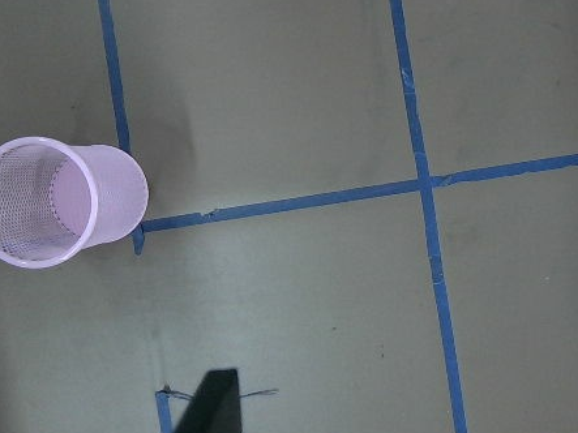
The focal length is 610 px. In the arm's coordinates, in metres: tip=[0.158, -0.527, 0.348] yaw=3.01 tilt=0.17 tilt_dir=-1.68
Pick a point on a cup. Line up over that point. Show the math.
Cup: pixel (54, 202)
Going straight down, the gripper lands at: (393, 253)
Gap right in the image ≈ -0.285 m
Gap up in the image ≈ 0.047 m
Image right, in the arm's axes = (cos(yaw), sin(yaw)) = (cos(3.01), sin(3.01)) = (-0.991, 0.131)
Image up, in the arm's axes = (-sin(yaw), cos(yaw)) = (-0.131, -0.991)
Move = gap right × image right + gap up × image up = -0.285 × (-0.991, 0.131) + 0.047 × (-0.131, -0.991) = (0.276, -0.084) m
Goal = tip + move = (0.158, -0.527) + (0.276, -0.084) = (0.434, -0.611) m
Length of the move = √(0.276² + (-0.084)²) = 0.288 m
Lined up before the move (within 0.02 m)? 0.288 ≥ 0.02, so no
